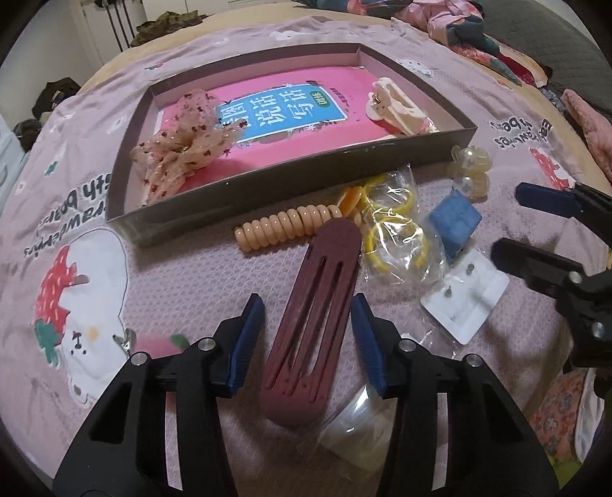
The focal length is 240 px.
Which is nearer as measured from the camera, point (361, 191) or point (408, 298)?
point (408, 298)

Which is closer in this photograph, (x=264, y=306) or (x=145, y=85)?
(x=264, y=306)

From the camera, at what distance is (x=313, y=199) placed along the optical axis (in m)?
0.153

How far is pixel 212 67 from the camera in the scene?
0.219 meters

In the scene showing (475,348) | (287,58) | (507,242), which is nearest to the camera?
(507,242)

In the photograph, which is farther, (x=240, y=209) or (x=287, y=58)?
(x=287, y=58)

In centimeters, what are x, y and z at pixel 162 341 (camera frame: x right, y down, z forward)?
(-7.1, 4.8, 9.3)

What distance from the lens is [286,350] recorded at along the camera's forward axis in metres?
0.102

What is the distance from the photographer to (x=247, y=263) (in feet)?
0.444

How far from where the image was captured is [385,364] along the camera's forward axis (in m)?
0.069

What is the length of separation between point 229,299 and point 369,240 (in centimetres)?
8.6

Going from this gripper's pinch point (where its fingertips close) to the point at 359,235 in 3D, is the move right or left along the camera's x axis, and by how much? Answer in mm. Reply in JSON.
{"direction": "right", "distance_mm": 30}

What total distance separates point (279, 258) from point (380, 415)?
0.342 ft

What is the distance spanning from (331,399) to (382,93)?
0.796 feet

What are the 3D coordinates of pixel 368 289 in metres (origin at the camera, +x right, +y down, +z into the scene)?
(0.035, 0.026, 0.127)

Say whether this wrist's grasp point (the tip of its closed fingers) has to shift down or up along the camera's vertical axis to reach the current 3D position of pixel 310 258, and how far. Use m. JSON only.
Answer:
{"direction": "up", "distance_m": 0.027}

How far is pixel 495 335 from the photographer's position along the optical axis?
106 millimetres

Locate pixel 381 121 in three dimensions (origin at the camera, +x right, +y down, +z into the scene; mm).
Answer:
(73, -117, 197)

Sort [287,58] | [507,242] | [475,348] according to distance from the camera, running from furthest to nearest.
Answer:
[287,58] → [475,348] → [507,242]

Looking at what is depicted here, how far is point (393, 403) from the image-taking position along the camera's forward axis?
0.091 meters

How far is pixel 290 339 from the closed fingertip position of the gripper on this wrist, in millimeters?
28

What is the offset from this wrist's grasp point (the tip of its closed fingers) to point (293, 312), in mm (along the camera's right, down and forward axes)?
(-6, -1, -18)

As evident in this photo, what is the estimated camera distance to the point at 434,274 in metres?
0.124

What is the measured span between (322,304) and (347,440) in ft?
0.246

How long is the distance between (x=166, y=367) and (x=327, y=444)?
0.281ft

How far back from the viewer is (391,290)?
0.416ft

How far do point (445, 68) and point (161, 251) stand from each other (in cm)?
48.7
